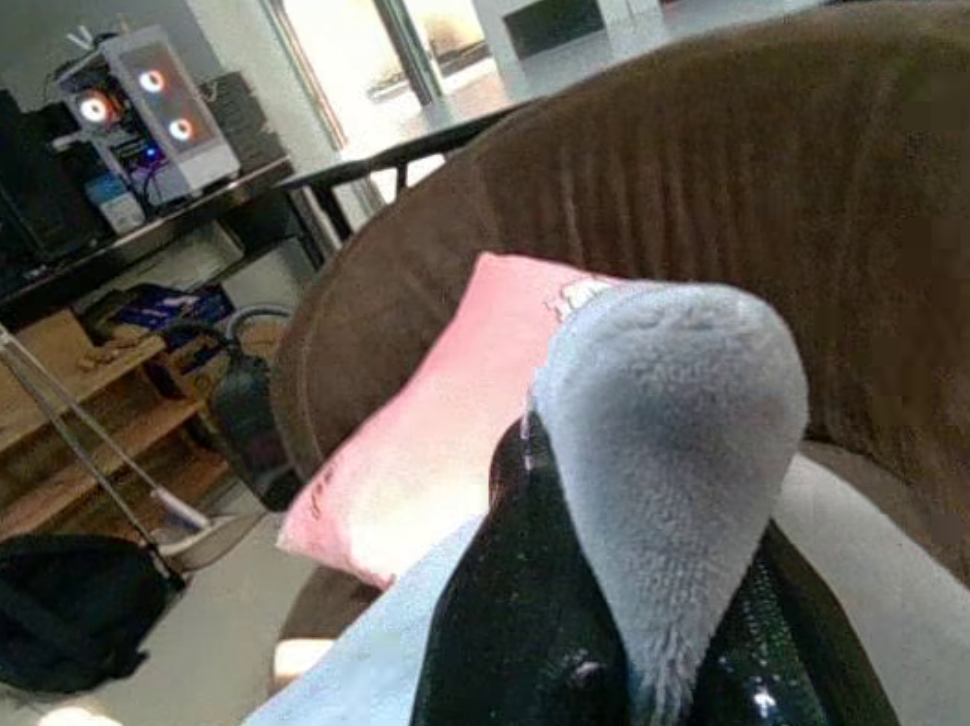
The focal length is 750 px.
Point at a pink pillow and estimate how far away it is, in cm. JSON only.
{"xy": [402, 483], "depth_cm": 61.5}
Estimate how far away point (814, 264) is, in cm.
63.8
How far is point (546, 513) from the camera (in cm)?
6.6
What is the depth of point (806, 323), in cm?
65.8
